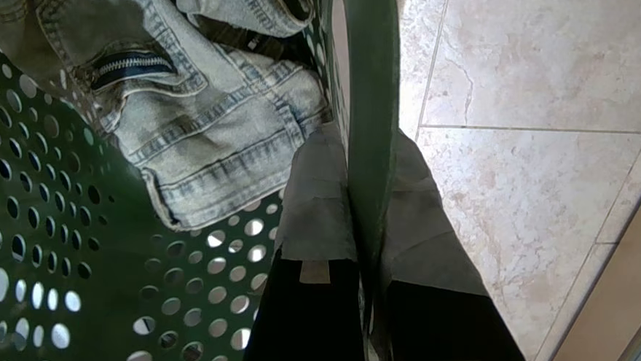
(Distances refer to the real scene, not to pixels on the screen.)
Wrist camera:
Q: dist the spot at x=450, y=187 to the spot at x=547, y=251?
A: 24.8 cm
Q: What's the distance from my viewpoint to the spot at x=547, y=56?
A: 58.8 cm
Q: In terms of distance from the camera, by what margin does the spot at x=560, y=322 exceed the spot at x=547, y=251?
A: 12.4 cm
Q: Checking: how far is the spot at x=554, y=323 from my camera right now?
A: 92.2 cm
Q: how far away is the spot at x=450, y=187 from the camera in this shot
A: 69.0 cm
Q: What distance is the spot at x=409, y=92 from the camera at?
A: 59.3 cm
Q: Between the spot at x=547, y=56 and the spot at x=554, y=323, what's the distance?
A: 57.6 cm
Q: Looking at this photo, what's the depth of the spot at x=415, y=84?
A: 58.8 cm
